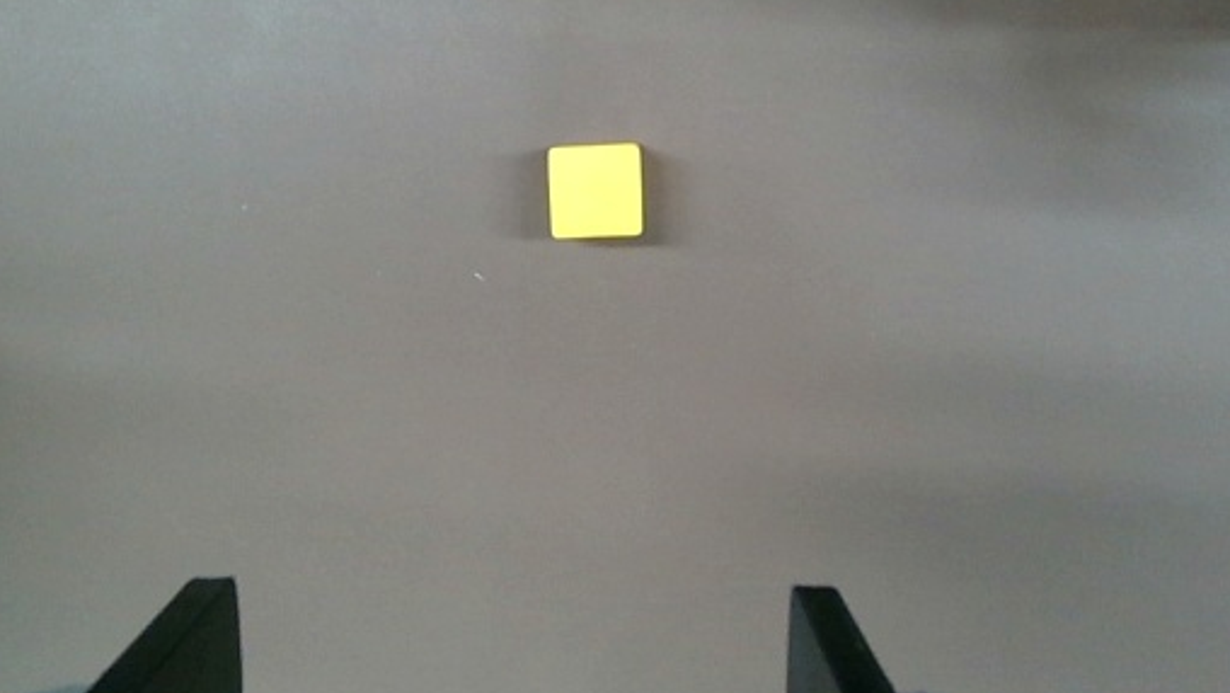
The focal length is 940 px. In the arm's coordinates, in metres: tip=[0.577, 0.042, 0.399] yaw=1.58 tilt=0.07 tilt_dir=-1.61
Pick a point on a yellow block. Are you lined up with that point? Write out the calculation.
Yellow block: pixel (591, 180)
Where the gripper would land: (609, 291)
Gap right in the image ≈ -0.007 m
Gap up in the image ≈ 0.068 m
Image right, in the arm's axes = (cos(yaw), sin(yaw)) = (cos(1.58), sin(1.58)) = (-0.009, 1.000)
Image up, in the arm's axes = (-sin(yaw), cos(yaw)) = (-1.000, -0.009)
Move = gap right × image right + gap up × image up = -0.007 × (-0.009, 1.000) + 0.068 × (-1.000, -0.009) = (-0.068, -0.008) m
Goal = tip + move = (0.577, 0.042) + (-0.068, -0.008) = (0.509, 0.034) m
Distance to move = √((-0.068)² + (-0.008)²) = 0.068 m
Lined up (within 0.02 m)? 0.068 ≥ 0.02, so no
